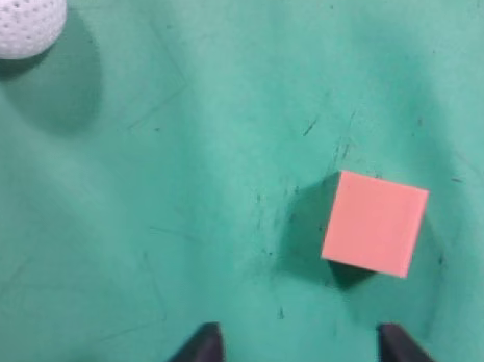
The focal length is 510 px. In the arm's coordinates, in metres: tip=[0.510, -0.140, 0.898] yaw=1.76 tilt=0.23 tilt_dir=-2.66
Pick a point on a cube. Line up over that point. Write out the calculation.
Cube: at (375, 222)
Going straight down, the gripper lands at: (307, 239)
Error right in the picture ≈ 0.024 m
Error up in the picture ≈ 0.014 m
Picture right, in the arm's axes = (cos(yaw), sin(yaw)) = (cos(1.76), sin(1.76)) = (-0.188, 0.982)
Picture up, in the arm's axes = (-sin(yaw), cos(yaw)) = (-0.982, -0.188)
Move = error right · picture right + error up · picture up = 0.024 · (-0.188, 0.982) + 0.014 · (-0.982, -0.188) = (-0.018, 0.021) m
New position = tip + move = (0.510, -0.140) + (-0.018, 0.021) = (0.492, -0.119) m
Distance to move = √((-0.018)² + 0.021²) = 0.028 m
Lined up to begin with (within 0.02 m)? 0.028 ≥ 0.02, so no
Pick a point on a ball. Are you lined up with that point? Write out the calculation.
Ball: at (14, 18)
Going straight down, the gripper lands at: (307, 239)
Error right in the picture ≈ -0.095 m
Error up in the picture ≈ 0.078 m
Picture right, in the arm's axes = (cos(yaw), sin(yaw)) = (cos(1.76), sin(1.76)) = (-0.188, 0.982)
Picture up, in the arm's axes = (-sin(yaw), cos(yaw)) = (-0.982, -0.188)
Move = error right · picture right + error up · picture up = -0.095 · (-0.188, 0.982) + 0.078 · (-0.982, -0.188) = (-0.059, -0.108) m
New position = tip + move = (0.510, -0.140) + (-0.059, -0.108) = (0.451, -0.248) m
Distance to move = √((-0.059)² + (-0.108)²) = 0.123 m
Lined up (within 0.02 m)? 0.123 ≥ 0.02, so no
